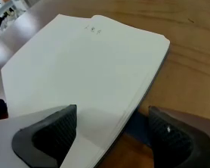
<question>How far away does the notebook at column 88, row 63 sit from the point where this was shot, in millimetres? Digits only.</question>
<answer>145</answer>
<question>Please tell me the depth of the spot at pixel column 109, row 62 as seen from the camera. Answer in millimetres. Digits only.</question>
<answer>134</answer>
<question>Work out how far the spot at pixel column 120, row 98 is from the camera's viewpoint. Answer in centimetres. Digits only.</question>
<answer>11.5</answer>
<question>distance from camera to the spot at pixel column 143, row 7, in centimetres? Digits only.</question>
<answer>17.9</answer>
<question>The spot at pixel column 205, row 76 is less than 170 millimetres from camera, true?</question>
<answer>yes</answer>
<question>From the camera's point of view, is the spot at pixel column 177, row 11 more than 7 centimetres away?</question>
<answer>yes</answer>
